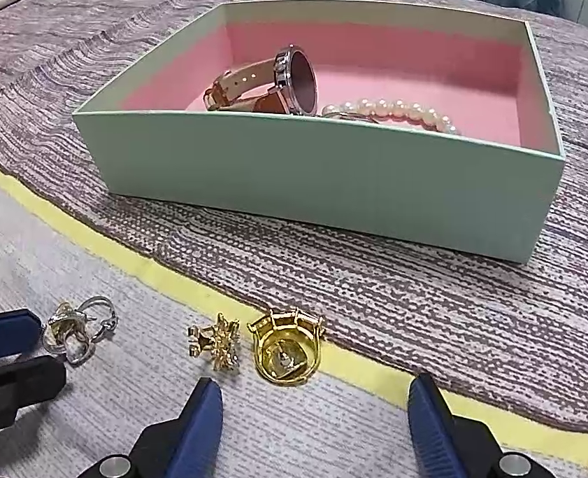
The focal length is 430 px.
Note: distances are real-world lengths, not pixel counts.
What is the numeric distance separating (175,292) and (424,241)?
3.71 inches

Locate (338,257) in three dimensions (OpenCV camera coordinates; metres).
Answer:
(0.016, 0.007, 0.156)

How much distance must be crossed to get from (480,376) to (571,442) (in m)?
0.04

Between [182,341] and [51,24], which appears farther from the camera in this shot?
[51,24]

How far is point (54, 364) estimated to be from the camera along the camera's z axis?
12.1 cm

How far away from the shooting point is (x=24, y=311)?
0.447 ft

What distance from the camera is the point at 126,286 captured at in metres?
0.16

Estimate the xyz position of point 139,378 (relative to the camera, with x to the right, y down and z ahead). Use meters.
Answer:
(-0.051, 0.045, 0.129)

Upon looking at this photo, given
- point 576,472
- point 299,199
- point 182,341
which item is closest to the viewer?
point 576,472

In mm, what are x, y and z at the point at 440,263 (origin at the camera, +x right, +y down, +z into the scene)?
(53, 8, 149)

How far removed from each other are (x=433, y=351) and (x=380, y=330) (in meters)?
0.02

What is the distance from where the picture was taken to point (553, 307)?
129 mm

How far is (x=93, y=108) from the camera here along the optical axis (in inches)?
7.09

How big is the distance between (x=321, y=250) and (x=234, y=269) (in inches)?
1.30

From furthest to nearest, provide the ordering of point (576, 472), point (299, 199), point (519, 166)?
point (299, 199) → point (519, 166) → point (576, 472)

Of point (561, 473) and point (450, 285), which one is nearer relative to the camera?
point (561, 473)

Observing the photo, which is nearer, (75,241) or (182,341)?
(182,341)

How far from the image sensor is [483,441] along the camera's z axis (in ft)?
0.26

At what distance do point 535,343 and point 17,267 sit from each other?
214mm

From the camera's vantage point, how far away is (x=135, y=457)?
0.256 ft

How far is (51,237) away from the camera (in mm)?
184

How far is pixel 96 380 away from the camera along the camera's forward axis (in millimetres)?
130

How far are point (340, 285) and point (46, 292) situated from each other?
122 mm
